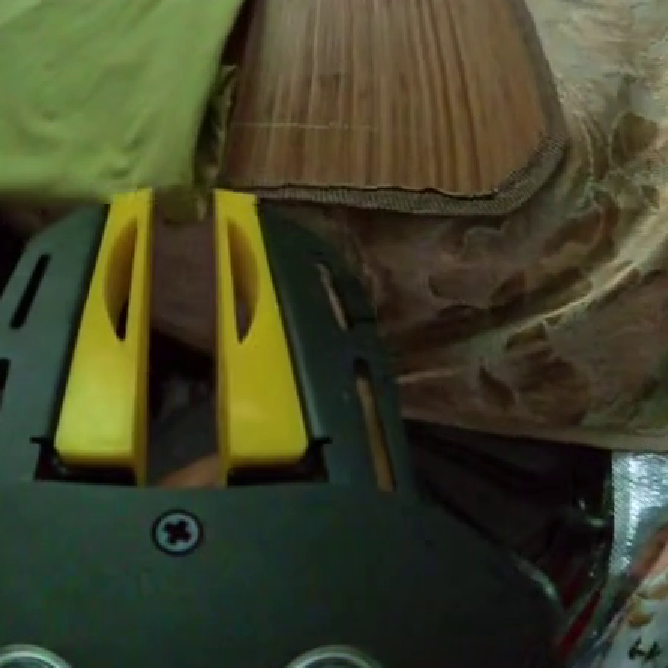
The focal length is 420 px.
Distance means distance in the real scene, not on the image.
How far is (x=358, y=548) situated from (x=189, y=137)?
0.225 metres

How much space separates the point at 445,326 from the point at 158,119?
8.87 inches

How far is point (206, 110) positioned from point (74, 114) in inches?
3.98

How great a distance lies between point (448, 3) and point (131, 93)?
246 mm

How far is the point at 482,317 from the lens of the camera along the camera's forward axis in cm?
27.1

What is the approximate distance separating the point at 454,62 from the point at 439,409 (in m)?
0.230

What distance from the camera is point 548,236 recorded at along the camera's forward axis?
0.793 feet

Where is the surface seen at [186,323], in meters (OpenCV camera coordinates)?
(-0.116, -0.006, 0.323)

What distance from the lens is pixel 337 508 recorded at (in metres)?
0.060

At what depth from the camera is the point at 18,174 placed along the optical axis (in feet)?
0.684

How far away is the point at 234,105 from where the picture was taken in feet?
0.765

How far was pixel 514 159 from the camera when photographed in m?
0.232

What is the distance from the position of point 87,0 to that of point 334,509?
40.6 centimetres

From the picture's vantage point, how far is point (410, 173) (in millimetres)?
228

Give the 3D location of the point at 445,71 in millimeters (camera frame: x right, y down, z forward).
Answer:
(84, -161, 241)

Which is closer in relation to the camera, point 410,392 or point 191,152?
point 191,152

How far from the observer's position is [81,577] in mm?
44

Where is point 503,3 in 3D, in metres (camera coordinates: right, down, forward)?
(0.153, -0.231, 0.253)

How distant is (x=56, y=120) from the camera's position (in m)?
0.216
